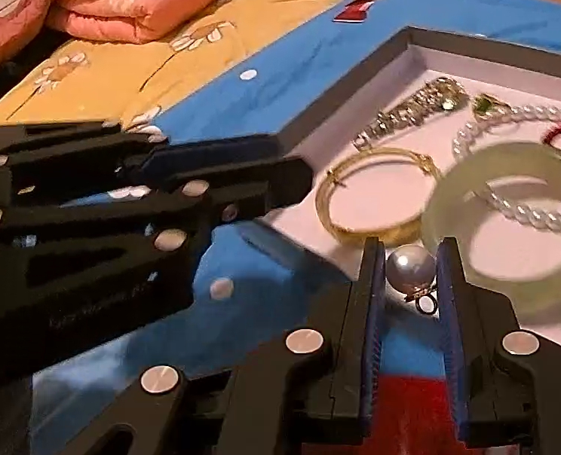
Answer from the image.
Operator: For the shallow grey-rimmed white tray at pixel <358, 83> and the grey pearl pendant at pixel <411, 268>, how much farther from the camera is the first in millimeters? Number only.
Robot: 145
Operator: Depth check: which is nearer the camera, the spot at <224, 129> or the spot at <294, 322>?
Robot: spot at <294, 322>
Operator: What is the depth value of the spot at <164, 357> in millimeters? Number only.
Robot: 209
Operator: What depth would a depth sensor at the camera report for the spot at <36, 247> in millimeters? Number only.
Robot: 103
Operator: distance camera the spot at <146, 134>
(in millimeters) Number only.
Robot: 171
